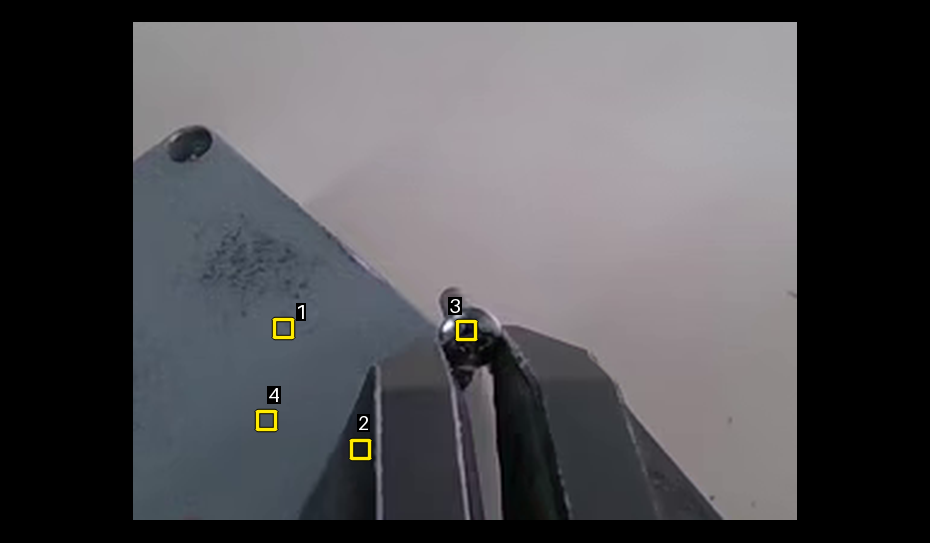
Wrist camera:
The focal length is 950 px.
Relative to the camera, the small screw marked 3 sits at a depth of 4.2 inches.
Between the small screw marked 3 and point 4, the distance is 1.2 inches.
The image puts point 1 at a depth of 5.0 inches.
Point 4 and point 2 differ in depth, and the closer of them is point 2.
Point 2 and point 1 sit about 2.2 inches from each other.
